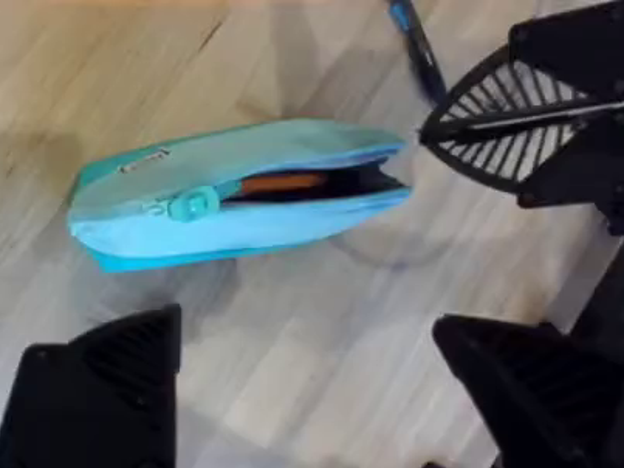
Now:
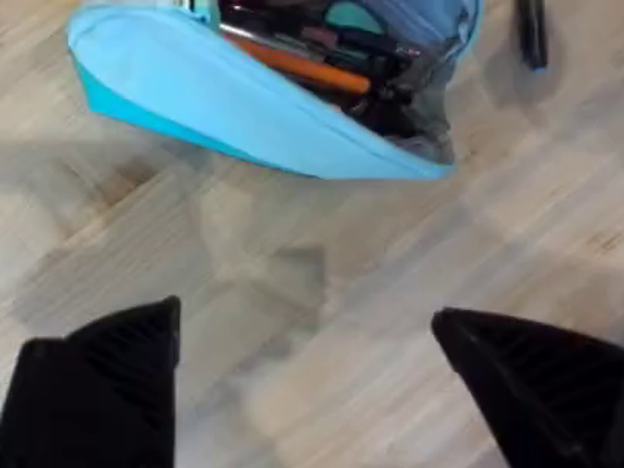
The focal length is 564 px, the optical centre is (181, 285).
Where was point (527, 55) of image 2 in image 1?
[431, 93]
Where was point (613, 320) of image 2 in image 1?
[551, 272]
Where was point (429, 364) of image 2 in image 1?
[428, 361]
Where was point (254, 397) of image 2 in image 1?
[302, 442]
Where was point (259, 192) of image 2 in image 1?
[256, 282]
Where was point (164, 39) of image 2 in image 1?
[170, 227]
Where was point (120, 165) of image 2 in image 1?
[139, 304]
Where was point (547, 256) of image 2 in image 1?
[489, 243]
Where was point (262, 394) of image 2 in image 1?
[307, 438]
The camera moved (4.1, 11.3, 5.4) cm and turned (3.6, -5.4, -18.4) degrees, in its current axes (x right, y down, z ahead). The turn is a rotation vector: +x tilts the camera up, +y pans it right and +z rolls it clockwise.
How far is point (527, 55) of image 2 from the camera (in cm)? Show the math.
Same point in image 1: (431, 93)
Lens distortion: small
With the camera's turn undone = (431, 93) rotated by (-3.6, 5.4, 18.4) degrees = (537, 222)
Shift in y = 222 - 55 = 167 px
Pixels from centre = 222 - 285 = -63 px
Depth = (focal length * move down - pixels from centre * move ahead) / shift = (564 * 11.3 - (-63) * 5.4) / 167 = (6373.2 - (-340.2)) / 167 = 6713.4 / 167 = 40.2 cm
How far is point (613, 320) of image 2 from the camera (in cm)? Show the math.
Same point in image 1: (551, 272)
Lens distortion: small
With the camera's turn undone = (551, 272) rotated by (-3.6, 5.4, 18.4) degrees = (612, 443)
Shift in y = 443 - 320 = 123 px
Pixels from centre = 443 - 285 = 158 px
Depth = (focal length * move down - pixels from centre * move ahead) / shift = (564 * 11.3 - 158 * 5.4) / 123 = (6373.2 - 853.2) / 123 = 5520 / 123 = 44.9 cm
